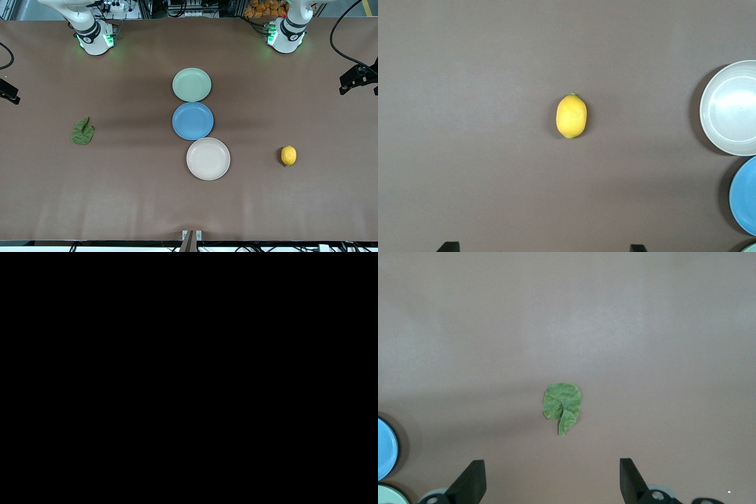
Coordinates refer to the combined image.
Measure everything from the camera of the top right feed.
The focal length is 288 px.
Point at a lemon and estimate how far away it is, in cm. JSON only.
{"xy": [571, 115], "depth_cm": 56.9}
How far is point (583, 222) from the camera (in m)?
0.65
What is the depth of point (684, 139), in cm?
62.5
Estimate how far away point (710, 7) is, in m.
0.59
